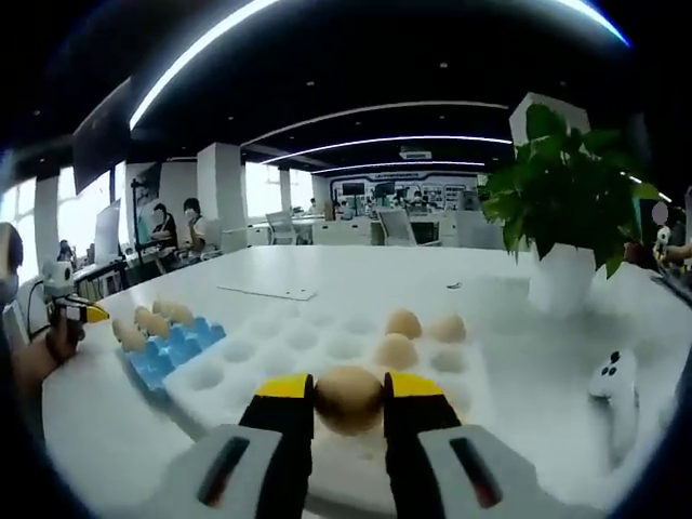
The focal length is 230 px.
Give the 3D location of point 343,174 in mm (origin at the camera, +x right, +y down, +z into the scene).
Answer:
(-178, -2473, 5669)

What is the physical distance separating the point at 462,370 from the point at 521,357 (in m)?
0.111

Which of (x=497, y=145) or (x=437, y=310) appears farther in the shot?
(x=497, y=145)

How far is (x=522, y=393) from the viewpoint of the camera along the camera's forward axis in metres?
0.150

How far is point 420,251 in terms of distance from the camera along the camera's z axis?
0.814 metres

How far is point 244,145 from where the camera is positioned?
12.781 ft

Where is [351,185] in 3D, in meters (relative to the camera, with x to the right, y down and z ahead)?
(0.049, -2.122, 5.580)

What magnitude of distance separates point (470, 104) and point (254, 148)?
441.3 centimetres

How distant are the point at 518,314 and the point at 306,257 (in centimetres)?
69.5

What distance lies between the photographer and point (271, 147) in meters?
4.528

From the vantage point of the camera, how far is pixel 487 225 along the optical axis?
1.530 meters

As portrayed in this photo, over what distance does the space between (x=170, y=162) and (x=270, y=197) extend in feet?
8.850

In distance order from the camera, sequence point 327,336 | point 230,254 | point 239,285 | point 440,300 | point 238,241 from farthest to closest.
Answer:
point 238,241
point 230,254
point 239,285
point 440,300
point 327,336

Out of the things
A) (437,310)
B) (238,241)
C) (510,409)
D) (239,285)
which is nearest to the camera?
(510,409)

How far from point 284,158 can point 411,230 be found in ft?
14.689

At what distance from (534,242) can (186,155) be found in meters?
5.430

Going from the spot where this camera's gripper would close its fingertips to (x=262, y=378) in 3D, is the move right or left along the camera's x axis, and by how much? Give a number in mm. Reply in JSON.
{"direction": "left", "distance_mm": 90}

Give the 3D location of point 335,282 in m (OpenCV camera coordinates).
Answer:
(-0.033, 0.034, 0.529)

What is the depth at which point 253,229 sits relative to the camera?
3.299 metres

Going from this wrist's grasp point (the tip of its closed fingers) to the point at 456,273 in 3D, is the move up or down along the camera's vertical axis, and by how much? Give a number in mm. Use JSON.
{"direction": "up", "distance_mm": 43}

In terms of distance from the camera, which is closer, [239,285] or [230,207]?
[239,285]

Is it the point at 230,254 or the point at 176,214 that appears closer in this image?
the point at 230,254

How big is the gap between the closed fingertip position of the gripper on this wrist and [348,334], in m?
0.125

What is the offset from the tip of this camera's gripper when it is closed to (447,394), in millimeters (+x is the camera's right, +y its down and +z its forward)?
(65, 44, 21)

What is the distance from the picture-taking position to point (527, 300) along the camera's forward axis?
341mm

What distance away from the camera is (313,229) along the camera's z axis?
9.524 ft

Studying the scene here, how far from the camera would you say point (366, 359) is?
0.670 feet
